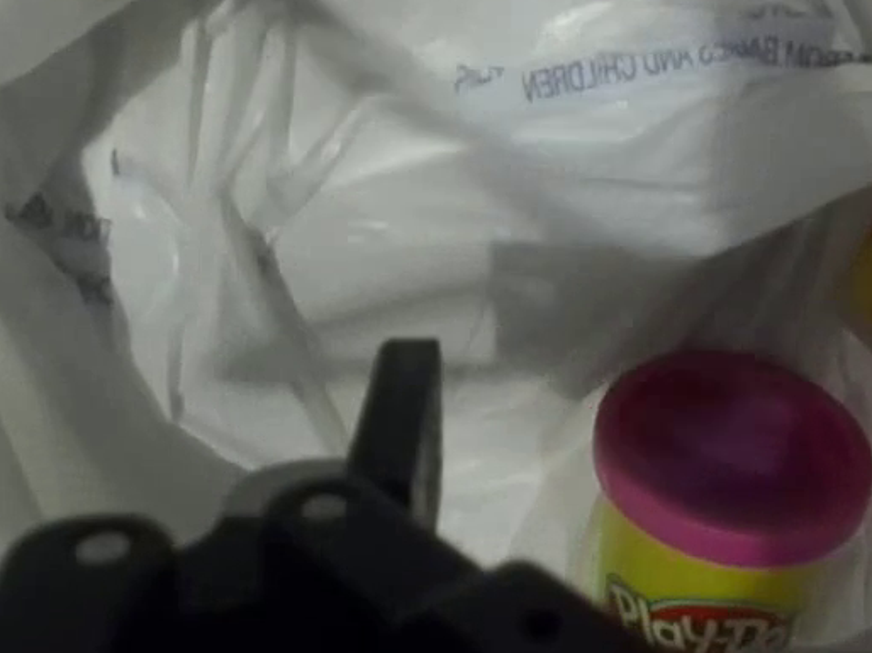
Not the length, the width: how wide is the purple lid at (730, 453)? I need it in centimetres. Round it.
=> Looks like 5cm.
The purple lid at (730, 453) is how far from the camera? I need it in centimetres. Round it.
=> It's about 22cm away.
